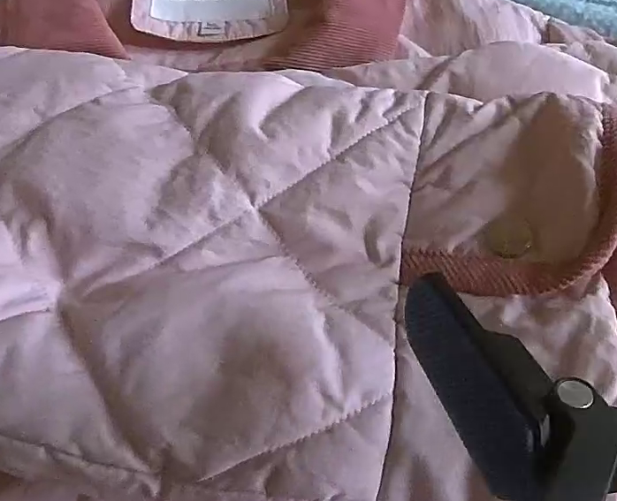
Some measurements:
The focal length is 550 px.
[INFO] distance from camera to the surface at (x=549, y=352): 13.1 centimeters
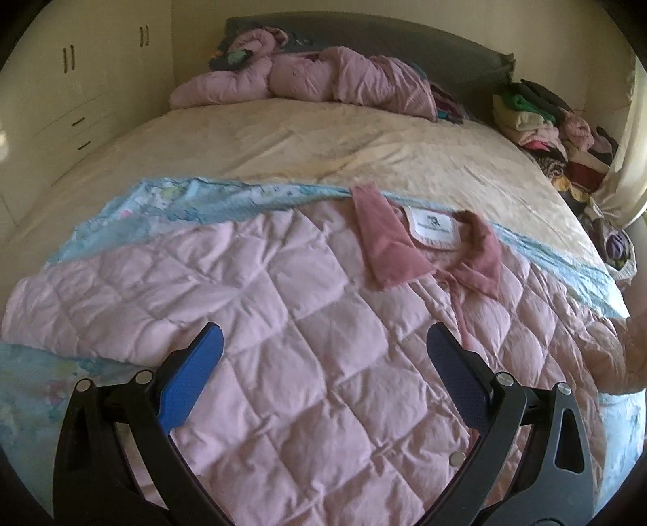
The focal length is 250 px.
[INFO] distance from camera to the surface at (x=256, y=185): 39.5 centimeters
